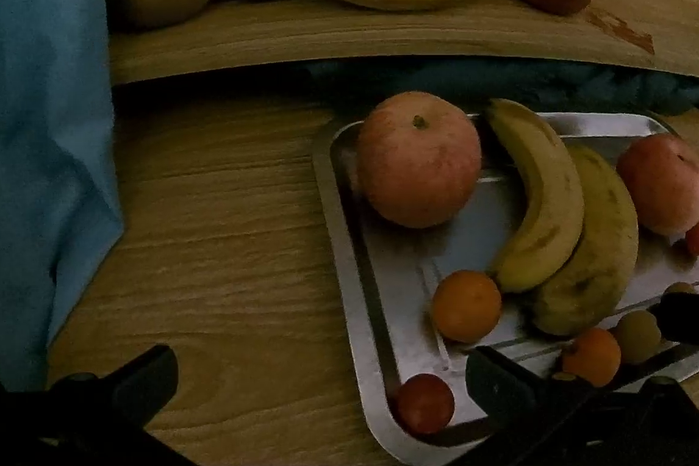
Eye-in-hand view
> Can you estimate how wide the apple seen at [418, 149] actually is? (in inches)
~2.5 in
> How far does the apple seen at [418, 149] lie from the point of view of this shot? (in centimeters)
~20.7 cm
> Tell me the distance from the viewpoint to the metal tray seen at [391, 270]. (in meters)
~0.237 m
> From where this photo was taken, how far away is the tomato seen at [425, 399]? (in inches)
~7.2 in
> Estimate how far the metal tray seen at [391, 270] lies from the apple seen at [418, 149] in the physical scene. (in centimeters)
~6.6 cm
